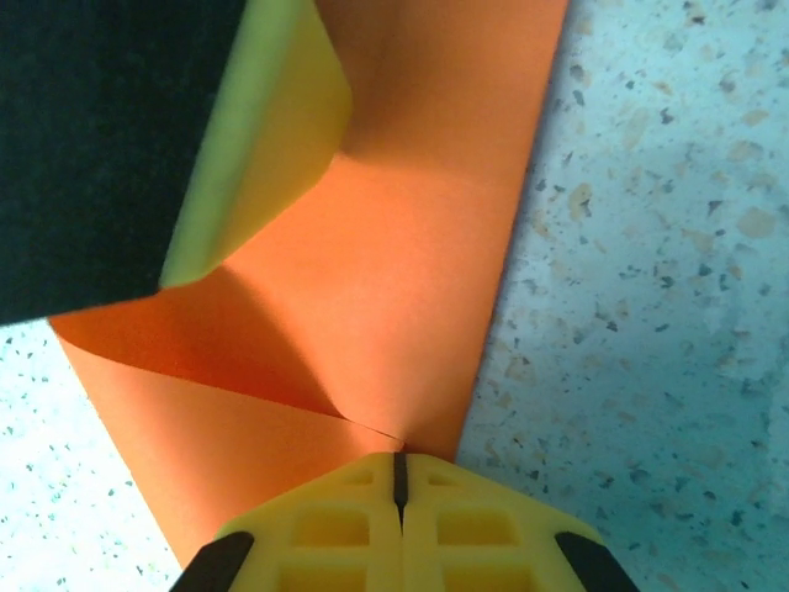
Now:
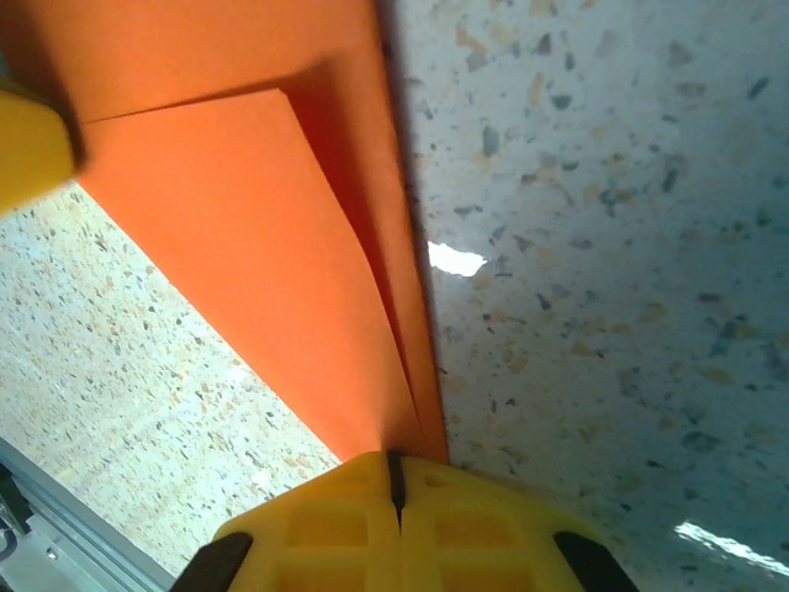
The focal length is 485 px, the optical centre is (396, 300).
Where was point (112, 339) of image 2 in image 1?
[56, 487]
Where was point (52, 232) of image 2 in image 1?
[44, 378]
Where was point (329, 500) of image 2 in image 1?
on the gripper
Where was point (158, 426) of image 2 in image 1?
[60, 581]
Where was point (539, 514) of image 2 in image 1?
on the gripper
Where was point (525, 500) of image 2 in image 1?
on the gripper
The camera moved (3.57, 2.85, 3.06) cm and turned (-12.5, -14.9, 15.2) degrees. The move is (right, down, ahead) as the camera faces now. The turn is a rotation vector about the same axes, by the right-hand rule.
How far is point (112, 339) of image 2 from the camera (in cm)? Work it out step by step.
Same point in image 1: (56, 487)
Lens distortion: small
Without the rotation = (56, 487) rotated by (12.5, 14.9, -15.2) degrees = (268, 412)
Disparity in x = 268 − 112 = 156 px
Pixels from centre = 268 − 396 = -128 px
Depth = (focal length × move right − pixels from centre × move ahead) ÷ disparity = (485 × 3.57 − (-128) × 3.06) ÷ 156 = (1731.45 − (-391.68)) ÷ 156 = 2123.13 ÷ 156 = 13.6 cm
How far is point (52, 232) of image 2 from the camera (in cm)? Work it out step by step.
Same point in image 1: (44, 378)
Lens distortion: small
Without the rotation = (44, 378) rotated by (12.5, 14.9, -15.2) degrees = (228, 330)
Disparity in x = 228 − 52 = 176 px
Pixels from centre = 228 − 396 = -168 px
Depth = (focal length × move right − pixels from centre × move ahead) ÷ disparity = (485 × 3.57 − (-168) × 3.06) ÷ 176 = (1731.45 − (-514.08)) ÷ 176 = 2245.53 ÷ 176 = 12.8 cm
